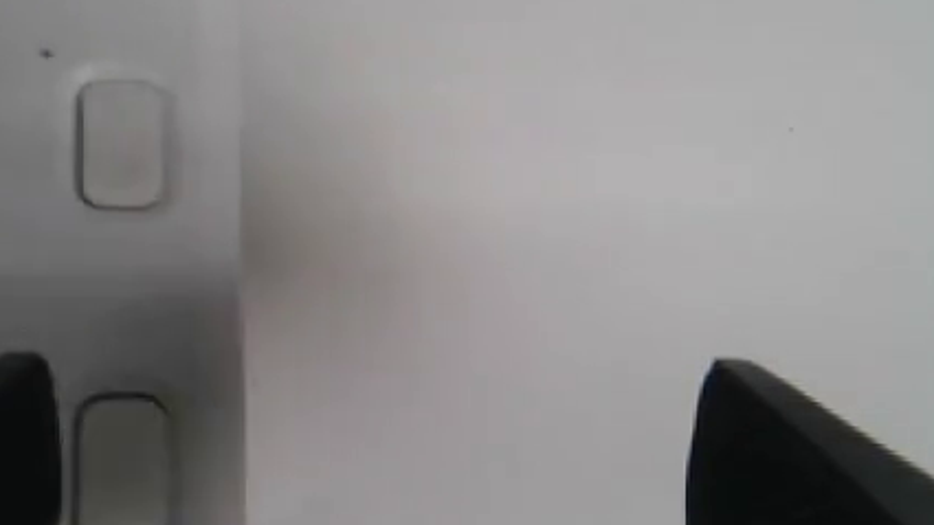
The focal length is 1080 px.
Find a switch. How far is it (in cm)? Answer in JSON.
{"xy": [124, 128], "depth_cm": 14.6}
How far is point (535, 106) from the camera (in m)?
0.189
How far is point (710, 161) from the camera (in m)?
0.194
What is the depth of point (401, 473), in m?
0.169
